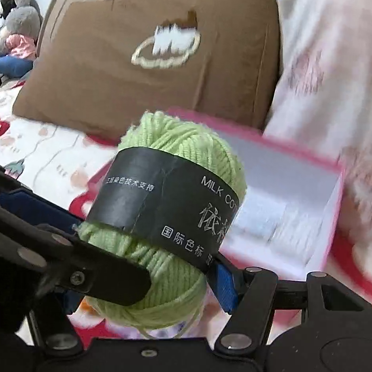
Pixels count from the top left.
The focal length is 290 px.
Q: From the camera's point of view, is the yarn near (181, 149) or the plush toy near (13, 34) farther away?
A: The farther one is the plush toy.
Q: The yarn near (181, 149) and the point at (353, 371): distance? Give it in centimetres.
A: My estimate is 10.8 cm.
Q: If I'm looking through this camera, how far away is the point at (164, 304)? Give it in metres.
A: It's 0.113 m away.
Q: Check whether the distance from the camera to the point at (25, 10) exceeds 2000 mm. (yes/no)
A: no
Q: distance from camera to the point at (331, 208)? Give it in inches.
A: I'd estimate 14.1 in.
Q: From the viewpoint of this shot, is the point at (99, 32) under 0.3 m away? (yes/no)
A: no
